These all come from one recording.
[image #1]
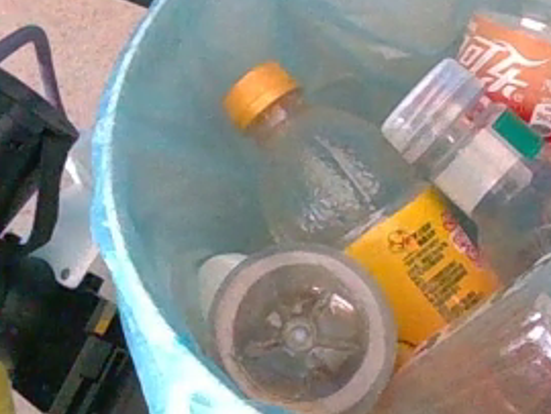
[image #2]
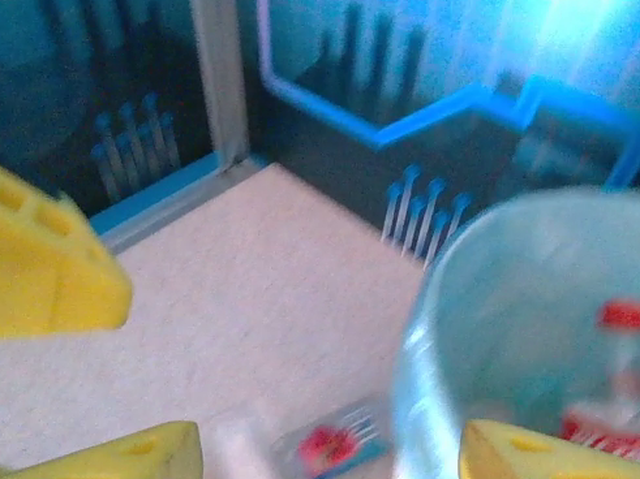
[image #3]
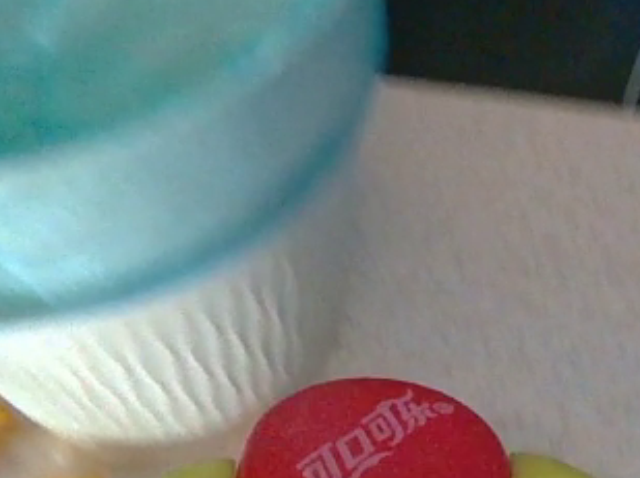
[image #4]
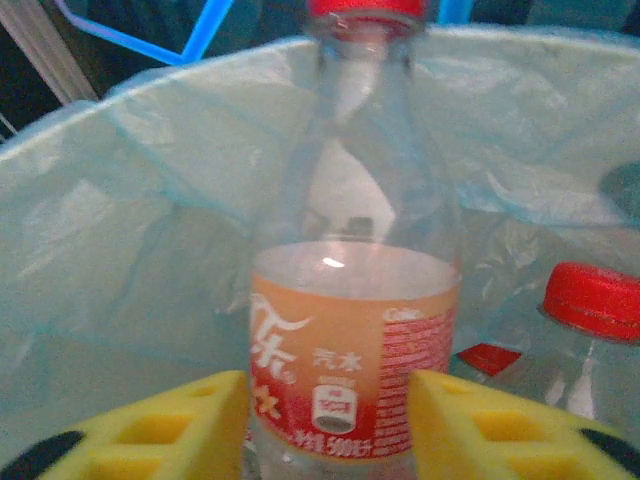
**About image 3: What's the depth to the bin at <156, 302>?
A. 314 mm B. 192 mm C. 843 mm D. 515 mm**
A. 314 mm

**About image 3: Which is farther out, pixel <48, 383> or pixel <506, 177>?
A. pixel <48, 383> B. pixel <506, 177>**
B. pixel <506, 177>

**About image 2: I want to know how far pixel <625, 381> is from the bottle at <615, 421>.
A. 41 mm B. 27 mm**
B. 27 mm

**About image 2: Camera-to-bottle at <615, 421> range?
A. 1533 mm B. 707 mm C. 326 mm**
C. 326 mm

